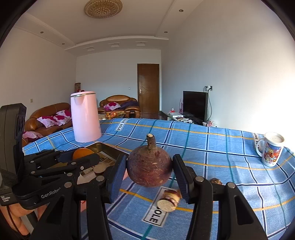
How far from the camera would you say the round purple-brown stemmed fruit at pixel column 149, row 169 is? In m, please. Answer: Approx. 0.099 metres
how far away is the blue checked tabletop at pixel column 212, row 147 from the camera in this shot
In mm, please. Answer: Approx. 350 millimetres
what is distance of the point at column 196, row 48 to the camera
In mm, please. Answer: Approx. 1606 millimetres
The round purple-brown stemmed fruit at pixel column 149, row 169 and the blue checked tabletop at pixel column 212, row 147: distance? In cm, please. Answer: Approx. 33.6 centimetres
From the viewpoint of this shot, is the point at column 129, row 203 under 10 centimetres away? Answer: No
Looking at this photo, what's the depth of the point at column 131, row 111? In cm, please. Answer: Approx. 335.9 centimetres
